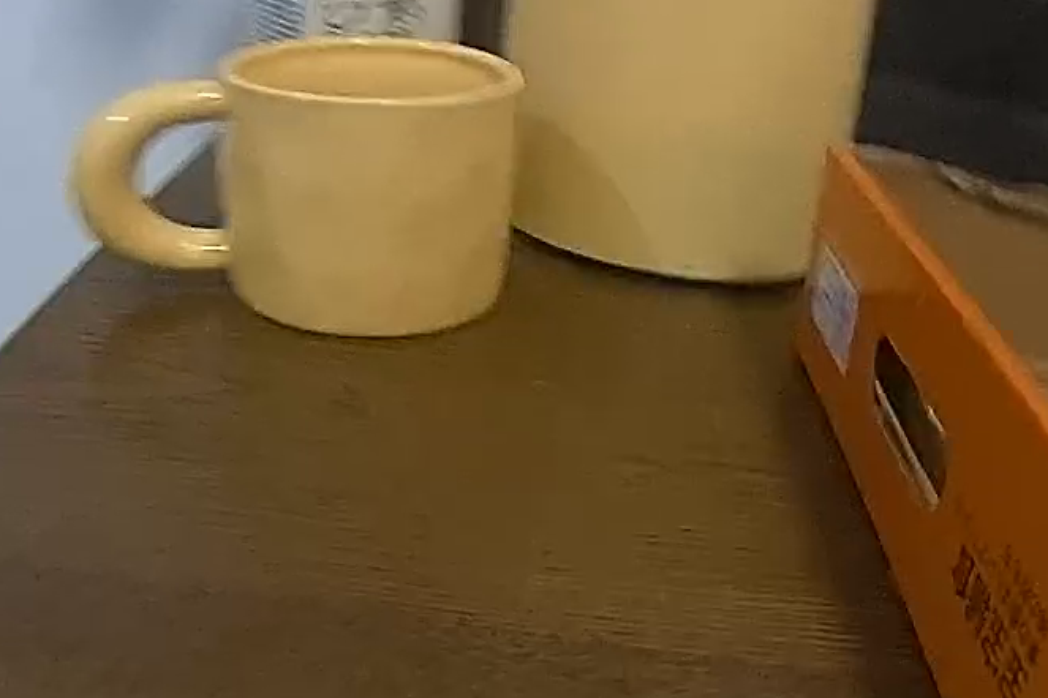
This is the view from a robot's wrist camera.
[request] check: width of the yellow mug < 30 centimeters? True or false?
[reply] True.
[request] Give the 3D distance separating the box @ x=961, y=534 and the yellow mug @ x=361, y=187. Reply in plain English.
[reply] The 3D distance between the box and the yellow mug comes to 19.5 centimeters.
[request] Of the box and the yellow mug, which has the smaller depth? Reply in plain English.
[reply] In the comparison between the box and the yellow mug, the closer to the camera is the box.
